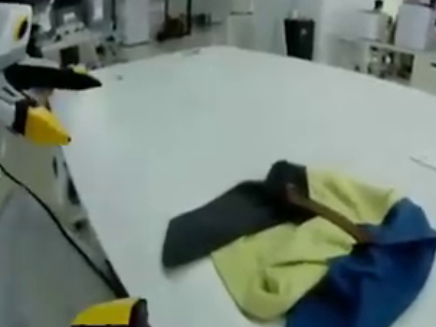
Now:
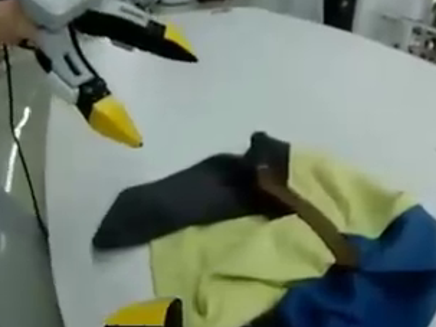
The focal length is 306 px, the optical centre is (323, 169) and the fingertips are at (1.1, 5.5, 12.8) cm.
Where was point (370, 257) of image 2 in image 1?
[379, 236]
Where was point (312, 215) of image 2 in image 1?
[332, 215]
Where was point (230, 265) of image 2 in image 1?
[284, 256]
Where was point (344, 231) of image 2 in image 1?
[357, 222]
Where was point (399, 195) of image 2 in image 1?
[390, 192]
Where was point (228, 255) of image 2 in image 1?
[278, 251]
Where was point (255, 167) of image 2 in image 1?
[285, 187]
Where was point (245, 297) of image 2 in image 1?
[303, 273]
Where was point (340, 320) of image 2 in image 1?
[369, 278]
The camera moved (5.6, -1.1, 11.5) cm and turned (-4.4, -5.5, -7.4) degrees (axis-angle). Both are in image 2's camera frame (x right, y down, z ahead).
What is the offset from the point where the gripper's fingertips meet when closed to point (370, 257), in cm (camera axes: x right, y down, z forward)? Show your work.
In image 1: (379, 236)
Lens distortion: small
Corrected for the turn = (379, 236) rotated by (4.4, 5.5, 7.4) degrees = (401, 221)
Shift in y = 221 − 257 = -36 px
Pixels from centre = 221 − 169 = 52 px
Depth = (focal length × move down − pixels from centre × move ahead) ÷ shift = (306 × (-1.1) − 52 × 11.5) ÷ (-36) = (-336.6 − 598) ÷ (-36) = -934.6 ÷ (-36) = 26.0 cm
Right of the camera ≈ 4.2 cm
Down from the camera ≈ 7.8 cm
Offset = (right, down, depth) − fingertips = (4.2, 7.8, 26.0) − (1.1, 5.5, 12.8) = (3.1, 2.3, 13.2) cm
Between the fingers? no
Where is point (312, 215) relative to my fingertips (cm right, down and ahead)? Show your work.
In image 1: (332, 215)
Lens distortion: small
Corrected for the turn = (332, 215) rotated by (4.4, 5.5, 7.4) degrees = (357, 194)
Shift in x = 357 − 312 = 45 px
Pixels from centre = 357 − 323 = 34 px
Depth = (focal length × move right − pixels from centre × move ahead) ÷ shift = (306 × 5.6 − 34 × 11.5) ÷ 45 = (1713.6 − 391) ÷ 45 = 1322.6 ÷ 45 = 29.4 cm
Right of the camera = (x − centre x) × depth ÷ focal length = (312 − 323) × 29.4 ÷ 306 = -1.1 cm
Down from the camera = (y − centre y) × depth ÷ focal length = (215 − 169) × 29.4 ÷ 306 = 4.4 cm
Offset = (right, down, depth) − fingertips = (-1.1, 4.4, 29.4) − (1.1, 5.5, 12.8) = (-2.2, -1.1, 16.6) cm
Between the fingers? no
